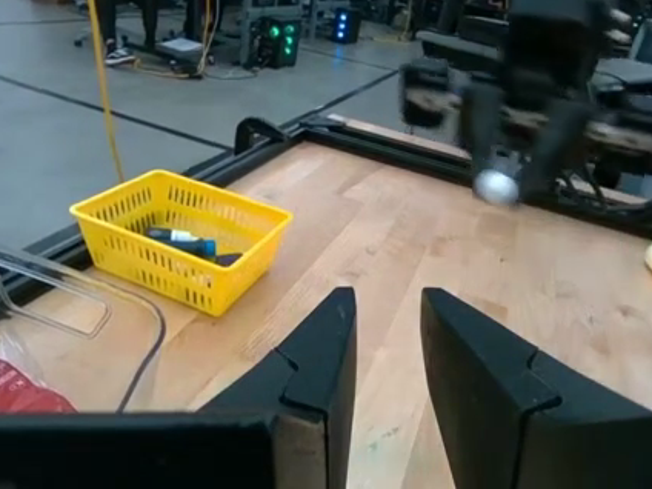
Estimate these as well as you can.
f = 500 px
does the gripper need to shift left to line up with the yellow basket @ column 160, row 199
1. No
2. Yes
2
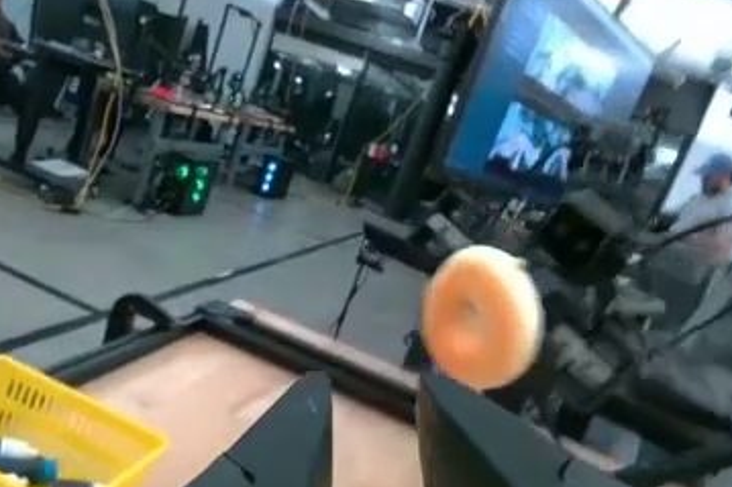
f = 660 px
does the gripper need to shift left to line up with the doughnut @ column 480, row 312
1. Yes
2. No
2
